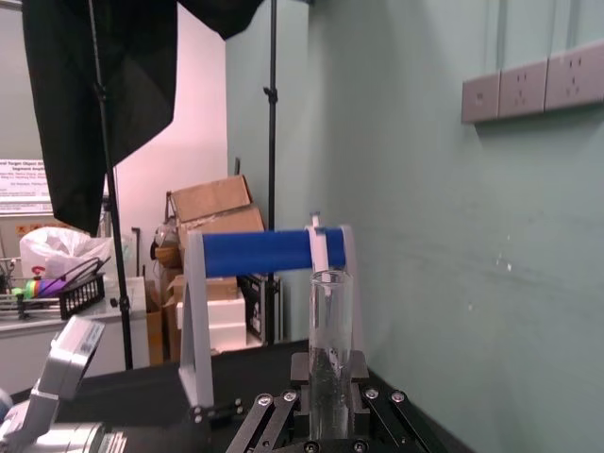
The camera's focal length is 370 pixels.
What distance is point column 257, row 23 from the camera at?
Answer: It's roughly 198.6 cm from the lens.
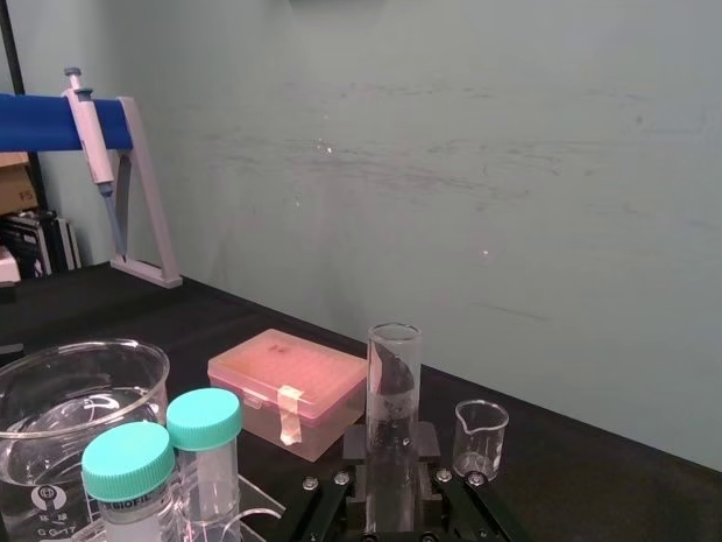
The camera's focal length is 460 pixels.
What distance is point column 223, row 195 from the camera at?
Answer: It's roughly 108.3 cm from the lens.
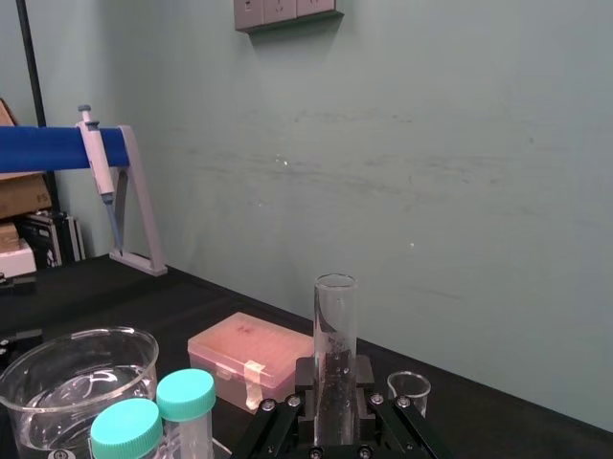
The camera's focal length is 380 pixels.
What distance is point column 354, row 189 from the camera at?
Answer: It's roughly 79.5 cm from the lens.
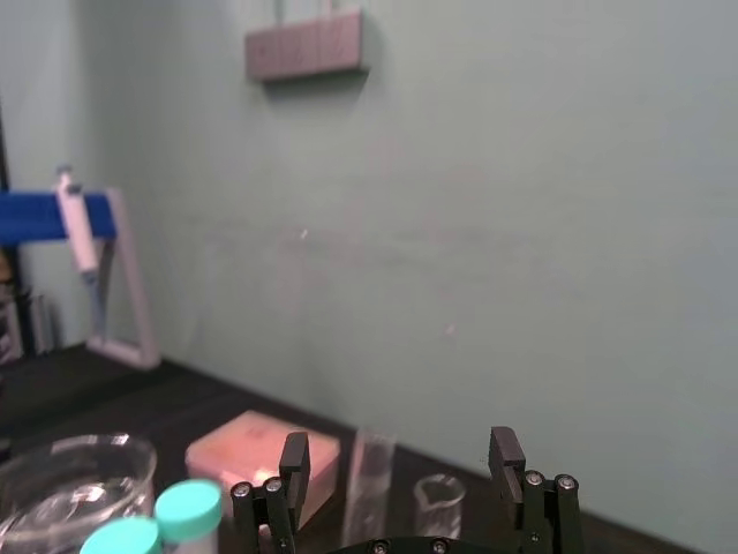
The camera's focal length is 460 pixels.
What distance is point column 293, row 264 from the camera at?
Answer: It's roughly 95.1 cm from the lens.
